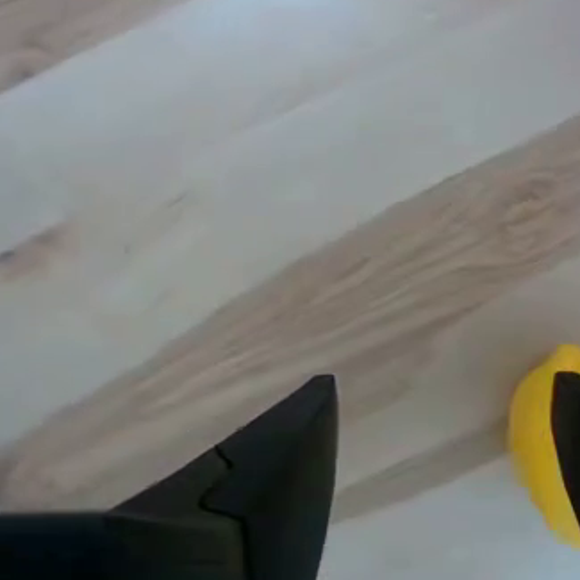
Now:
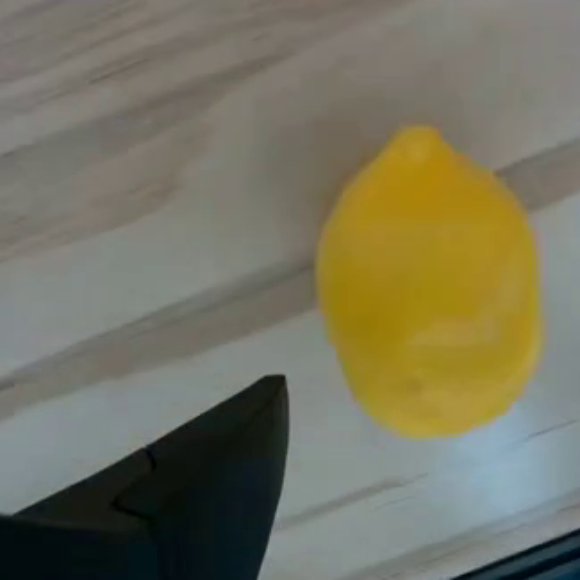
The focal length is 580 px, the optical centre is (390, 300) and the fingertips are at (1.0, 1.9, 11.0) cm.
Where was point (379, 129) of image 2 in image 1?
[538, 340]
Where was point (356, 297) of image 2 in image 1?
[537, 449]
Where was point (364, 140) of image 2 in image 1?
[529, 348]
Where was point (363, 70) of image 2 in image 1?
[527, 308]
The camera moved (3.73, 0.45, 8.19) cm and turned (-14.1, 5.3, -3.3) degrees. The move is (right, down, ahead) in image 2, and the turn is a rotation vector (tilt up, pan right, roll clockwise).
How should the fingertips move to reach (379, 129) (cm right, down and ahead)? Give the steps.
Match in image 1: (538, 340)
Lens distortion: small
Without the rotation = (538, 340) rotated by (14.1, -5.3, 3.3) degrees = (485, 204)
Parallax in x = 485 - 379 = 106 px
Pixels from centre = 485 - 390 = 95 px
Depth = (focal length · move right - pixels from centre · move ahead) / parallax = (580 · 3.73 - 95 · 8.19) / 106 = (2163.4 - 778.05) / 106 = 1385.35 / 106 = 13.1 cm
Right of the camera = (x - centre x) · depth / focal length = (379 - 390) · 13.1 / 580 = -0.2 cm
Down from the camera = (y - centre y) · depth / focal length = (129 - 300) · 13.1 / 580 = -3.9 cm
From the fingertips = (right, down, depth) - fingertips = (-0.2, -3.9, 13.1) - (1.0, 1.9, 11.0) = (-1.2, -5.8, 2.1) cm
Between the fingers? no
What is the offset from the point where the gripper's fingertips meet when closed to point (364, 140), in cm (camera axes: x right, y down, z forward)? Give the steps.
Match in image 1: (529, 348)
Lens distortion: small
Without the rotation = (529, 348) rotated by (14.1, -5.3, 3.3) degrees = (475, 211)
Parallax in x = 475 - 364 = 111 px
Pixels from centre = 475 - 390 = 85 px
Depth = (focal length · move right - pixels from centre · move ahead) / parallax = (580 · 3.73 - 85 · 8.19) / 111 = (2163.4 - 696.15) / 111 = 1467.25 / 111 = 13.2 cm
Right of the camera = (x - centre x) · depth / focal length = (364 - 390) · 13.2 / 580 = -0.6 cm
Down from the camera = (y - centre y) · depth / focal length = (140 - 300) · 13.2 / 580 = -3.6 cm
From the fingertips = (right, down, depth) - fingertips = (-0.6, -3.6, 13.2) - (1.0, 1.9, 11.0) = (-1.6, -5.5, 2.2) cm
Between the fingers? no
